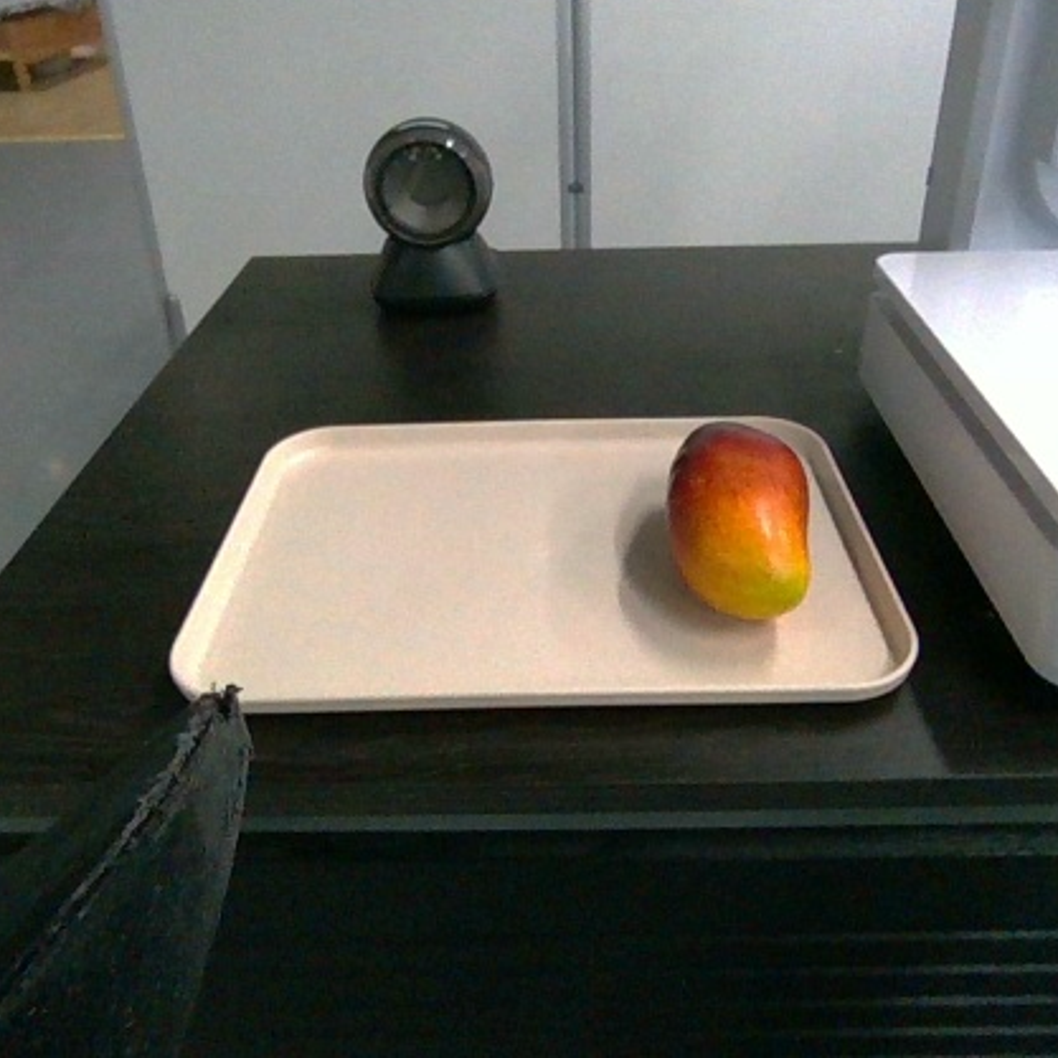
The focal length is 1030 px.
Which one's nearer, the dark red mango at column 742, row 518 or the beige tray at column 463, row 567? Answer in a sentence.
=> Between the dark red mango at column 742, row 518 and the beige tray at column 463, row 567, the lens is nearest to the dark red mango.
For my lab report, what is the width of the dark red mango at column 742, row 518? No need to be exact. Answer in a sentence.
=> The true width of the dark red mango at column 742, row 518 is 6 cm.
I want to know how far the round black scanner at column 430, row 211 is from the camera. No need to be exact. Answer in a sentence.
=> The z-distance from the camera to the round black scanner at column 430, row 211 is 74 cm.
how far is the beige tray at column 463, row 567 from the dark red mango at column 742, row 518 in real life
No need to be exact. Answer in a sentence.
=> Measured point to point, the dark red mango at column 742, row 518 and the beige tray at column 463, row 567 are 14 cm apart.
